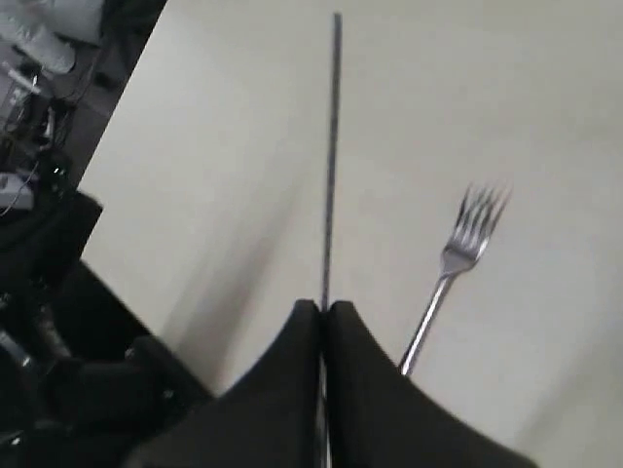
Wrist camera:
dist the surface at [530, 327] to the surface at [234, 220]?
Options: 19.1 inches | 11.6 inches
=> 11.6 inches
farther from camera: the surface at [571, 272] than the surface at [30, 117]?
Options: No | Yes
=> No
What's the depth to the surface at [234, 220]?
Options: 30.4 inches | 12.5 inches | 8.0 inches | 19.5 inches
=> 19.5 inches
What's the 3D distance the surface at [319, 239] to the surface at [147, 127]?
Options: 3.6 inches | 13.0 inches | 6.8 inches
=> 13.0 inches
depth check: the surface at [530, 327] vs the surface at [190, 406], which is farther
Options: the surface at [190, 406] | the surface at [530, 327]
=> the surface at [190, 406]
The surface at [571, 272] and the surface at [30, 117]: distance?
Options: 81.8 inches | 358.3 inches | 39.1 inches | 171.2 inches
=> 81.8 inches
